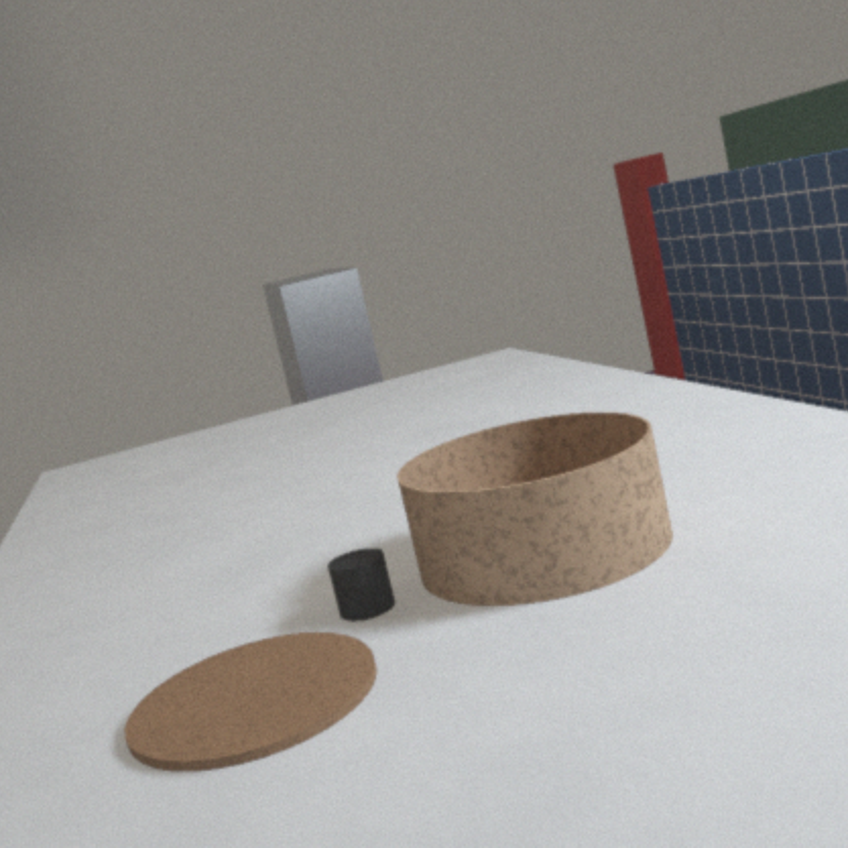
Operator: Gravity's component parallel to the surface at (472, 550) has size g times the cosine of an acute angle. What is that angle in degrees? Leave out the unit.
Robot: 0
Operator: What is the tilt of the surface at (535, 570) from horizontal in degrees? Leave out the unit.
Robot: 90
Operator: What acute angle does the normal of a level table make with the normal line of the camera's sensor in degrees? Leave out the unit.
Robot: 79
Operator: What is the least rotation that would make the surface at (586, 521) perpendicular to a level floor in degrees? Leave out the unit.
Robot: 0
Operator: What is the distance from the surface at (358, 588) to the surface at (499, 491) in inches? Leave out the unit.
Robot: 3.1
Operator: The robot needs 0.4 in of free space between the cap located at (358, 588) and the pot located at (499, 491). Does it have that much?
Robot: Yes
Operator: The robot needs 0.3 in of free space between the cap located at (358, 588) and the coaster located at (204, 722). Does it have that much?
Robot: Yes
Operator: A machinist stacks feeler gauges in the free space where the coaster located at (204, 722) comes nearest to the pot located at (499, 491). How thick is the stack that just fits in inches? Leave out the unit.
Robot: 1.9
